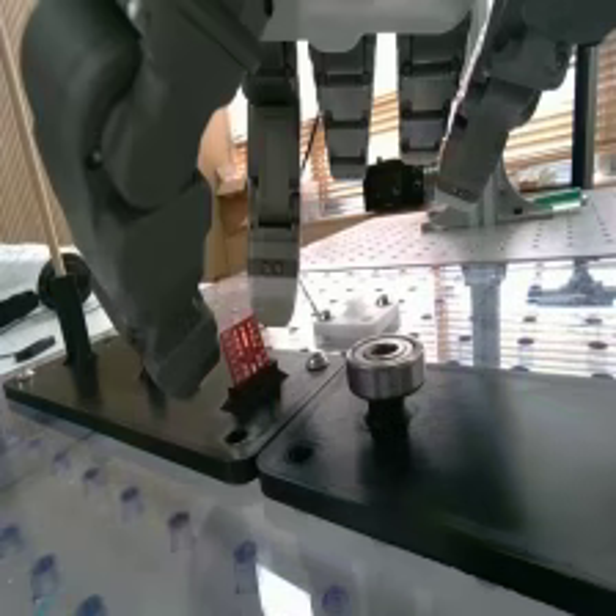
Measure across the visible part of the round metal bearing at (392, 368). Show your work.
Real span ~ 2.1 cm
Edge pixels: (347, 368), (422, 368)
Apparent span = 422 - 347 = 75 px
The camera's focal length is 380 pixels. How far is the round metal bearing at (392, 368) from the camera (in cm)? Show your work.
Distance = focal length * real span / apparent span = 380 * 2.1 / 75 = 10.6 cm
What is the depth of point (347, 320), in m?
0.204
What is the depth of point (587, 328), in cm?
16.2
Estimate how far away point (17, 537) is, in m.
0.110
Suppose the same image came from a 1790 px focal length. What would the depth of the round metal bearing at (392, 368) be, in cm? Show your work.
Distance = focal length * real span / apparent span = 1790 * 2.1 / 75 = 50.1 cm
